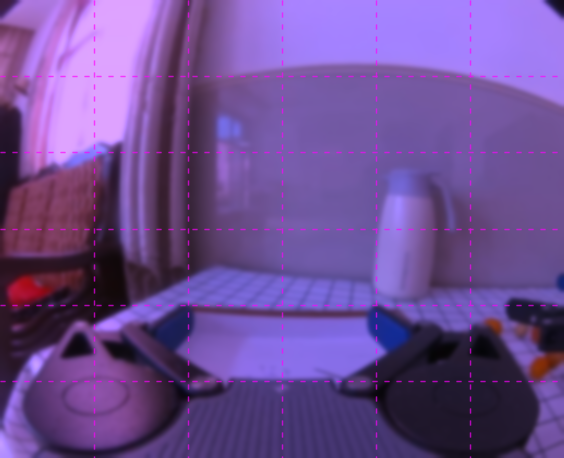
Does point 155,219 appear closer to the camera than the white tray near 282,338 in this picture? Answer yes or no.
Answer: No.
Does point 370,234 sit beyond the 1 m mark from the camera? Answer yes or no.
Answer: No.
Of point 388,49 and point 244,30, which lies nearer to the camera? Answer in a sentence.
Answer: Point 388,49 is nearer.
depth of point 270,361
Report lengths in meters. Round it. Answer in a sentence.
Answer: It's roughly 0.31 m from the lens.
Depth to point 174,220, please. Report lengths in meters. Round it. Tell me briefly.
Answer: 0.69 m from the camera.
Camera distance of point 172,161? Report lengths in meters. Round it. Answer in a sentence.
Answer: The camera is 0.66 m from point 172,161.
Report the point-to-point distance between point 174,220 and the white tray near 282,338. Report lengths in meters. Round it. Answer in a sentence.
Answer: I'd say 0.48 m.
